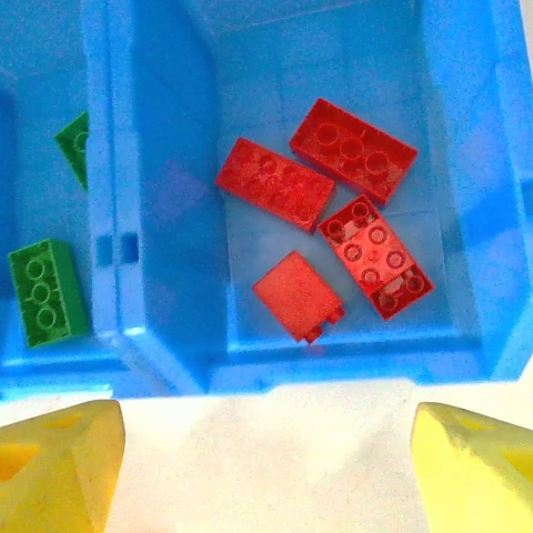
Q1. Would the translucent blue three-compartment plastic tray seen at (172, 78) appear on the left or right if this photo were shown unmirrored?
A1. left

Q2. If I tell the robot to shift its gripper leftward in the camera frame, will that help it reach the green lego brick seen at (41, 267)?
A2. yes

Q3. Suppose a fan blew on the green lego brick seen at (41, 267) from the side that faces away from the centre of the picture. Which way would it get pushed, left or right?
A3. right

